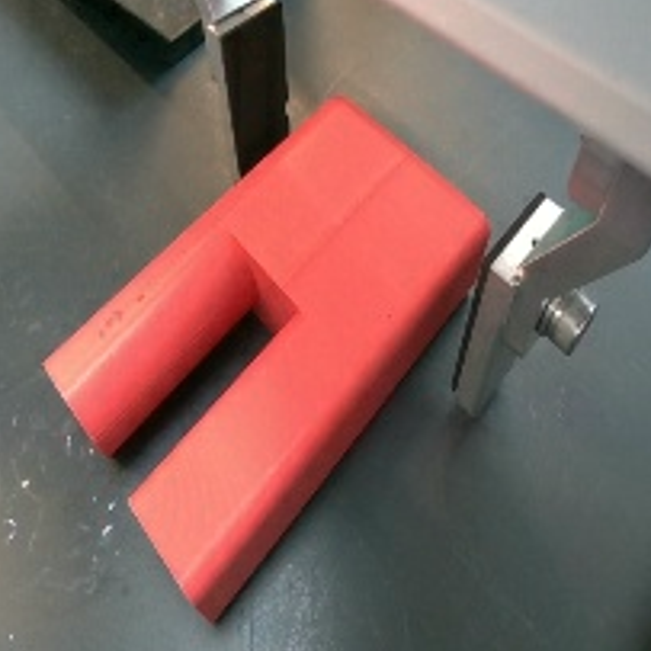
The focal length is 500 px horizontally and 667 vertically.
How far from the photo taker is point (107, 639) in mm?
113

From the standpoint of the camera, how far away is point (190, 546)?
0.10 m

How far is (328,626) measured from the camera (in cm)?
11.3

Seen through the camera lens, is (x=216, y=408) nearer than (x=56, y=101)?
Yes

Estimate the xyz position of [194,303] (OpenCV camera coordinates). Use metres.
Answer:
(-0.033, -0.004, 0.126)

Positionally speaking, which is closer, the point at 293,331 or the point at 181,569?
the point at 181,569

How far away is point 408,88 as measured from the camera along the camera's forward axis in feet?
0.62

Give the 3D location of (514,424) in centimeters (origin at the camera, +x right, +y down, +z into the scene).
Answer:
(5.1, 2.0, 13.3)

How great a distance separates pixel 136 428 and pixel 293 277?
0.162 ft

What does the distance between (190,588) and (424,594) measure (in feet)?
0.18

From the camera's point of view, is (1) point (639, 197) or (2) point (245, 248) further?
(2) point (245, 248)

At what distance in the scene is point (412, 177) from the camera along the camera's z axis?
13.7 cm

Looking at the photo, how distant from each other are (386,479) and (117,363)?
6.9 cm

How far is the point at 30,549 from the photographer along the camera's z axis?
12.2 cm

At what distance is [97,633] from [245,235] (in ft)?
0.26

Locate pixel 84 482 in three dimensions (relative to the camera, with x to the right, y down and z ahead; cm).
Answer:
(-6.2, 3.1, 12.9)

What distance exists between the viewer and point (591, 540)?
12.0 centimetres

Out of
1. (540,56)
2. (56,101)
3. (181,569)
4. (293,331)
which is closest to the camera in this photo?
(540,56)

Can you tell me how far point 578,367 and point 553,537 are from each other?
39 mm

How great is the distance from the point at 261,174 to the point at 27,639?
0.10m

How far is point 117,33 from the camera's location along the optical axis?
0.675 ft

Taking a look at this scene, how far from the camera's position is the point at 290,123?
0.18 meters

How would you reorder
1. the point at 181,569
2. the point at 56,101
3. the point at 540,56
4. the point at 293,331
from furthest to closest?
the point at 56,101 → the point at 293,331 → the point at 181,569 → the point at 540,56
